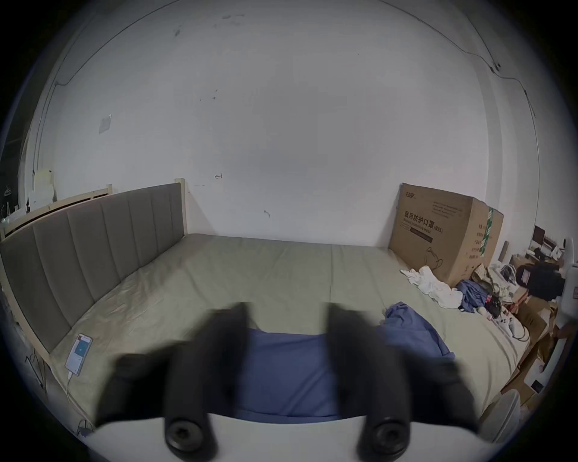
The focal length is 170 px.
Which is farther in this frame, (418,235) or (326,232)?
(326,232)

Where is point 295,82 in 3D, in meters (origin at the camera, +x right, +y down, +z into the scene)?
(0.043, -0.958, 0.821)

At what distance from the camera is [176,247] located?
2.836 feet

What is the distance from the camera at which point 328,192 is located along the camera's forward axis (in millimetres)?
1065

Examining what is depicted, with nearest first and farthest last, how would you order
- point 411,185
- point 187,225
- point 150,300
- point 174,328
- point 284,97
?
point 174,328 → point 150,300 → point 284,97 → point 411,185 → point 187,225

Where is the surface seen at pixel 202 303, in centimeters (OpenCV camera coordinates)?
(-29.0, 23.9, 49.7)

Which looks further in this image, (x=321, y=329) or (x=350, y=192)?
(x=350, y=192)

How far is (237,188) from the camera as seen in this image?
1.04 m

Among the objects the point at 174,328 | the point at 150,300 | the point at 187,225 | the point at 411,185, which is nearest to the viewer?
the point at 174,328

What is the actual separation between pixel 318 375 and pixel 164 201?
105.0cm

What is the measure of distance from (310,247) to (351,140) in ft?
2.42

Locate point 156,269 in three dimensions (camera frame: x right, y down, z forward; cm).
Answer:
(-61.1, 17.3, 62.3)

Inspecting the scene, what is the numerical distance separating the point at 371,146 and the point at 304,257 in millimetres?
847

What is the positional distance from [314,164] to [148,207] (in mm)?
974

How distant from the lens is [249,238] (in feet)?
3.64

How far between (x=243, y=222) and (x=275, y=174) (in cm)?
38.0

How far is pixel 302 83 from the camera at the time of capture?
0.82m

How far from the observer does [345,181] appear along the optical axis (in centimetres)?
104.0

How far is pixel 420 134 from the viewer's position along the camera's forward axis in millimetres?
903

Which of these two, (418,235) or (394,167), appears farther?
(394,167)

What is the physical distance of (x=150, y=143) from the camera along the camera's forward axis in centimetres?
88.8

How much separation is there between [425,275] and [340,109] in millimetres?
1100

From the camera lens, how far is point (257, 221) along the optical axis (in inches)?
43.94
